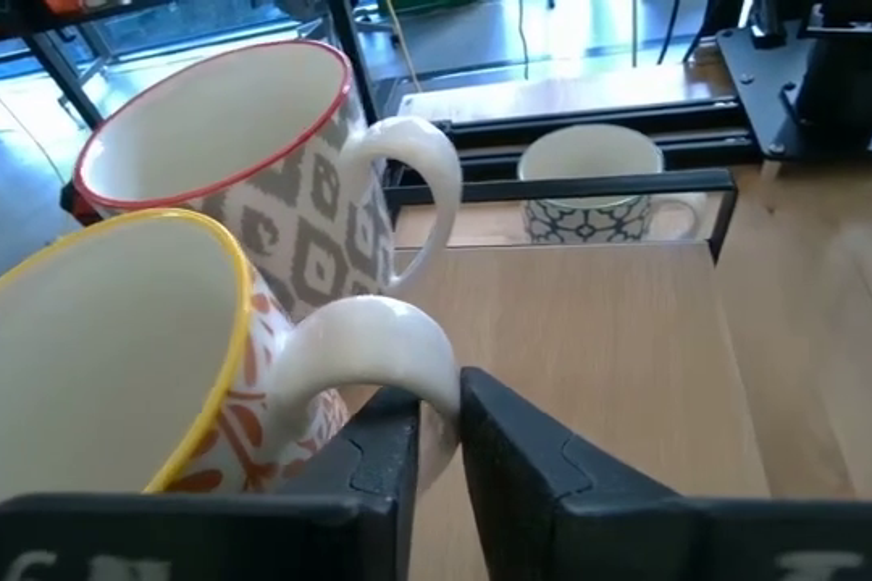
farther from the fingertips — the handle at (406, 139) or the white mug at (596, 150)?
white mug

Which side of the jaws is the patterned mug at (241, 144) on in the picture, left or right?
left

If the robot picked up the white mug at (596, 150) and carried it to the patterned mug at (241, 144), would that object end up farther from the camera or closer to it than where it started?
closer

